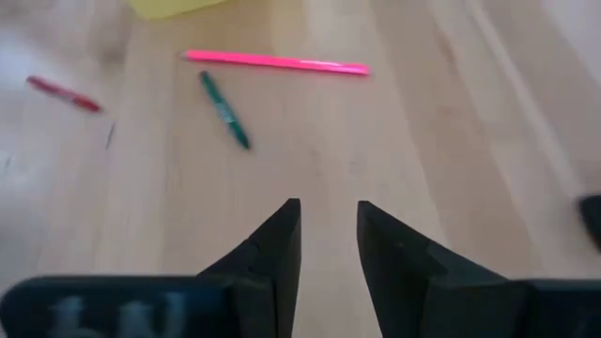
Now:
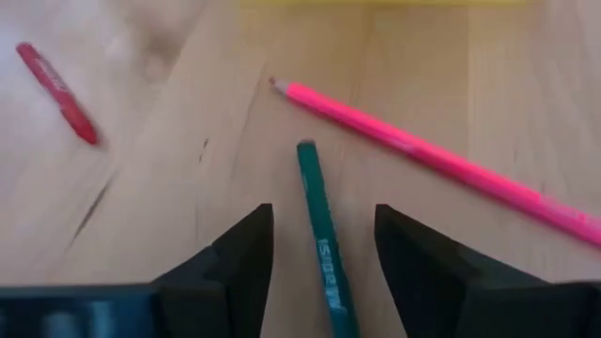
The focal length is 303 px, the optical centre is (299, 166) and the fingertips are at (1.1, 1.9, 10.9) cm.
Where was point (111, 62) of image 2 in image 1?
[89, 68]
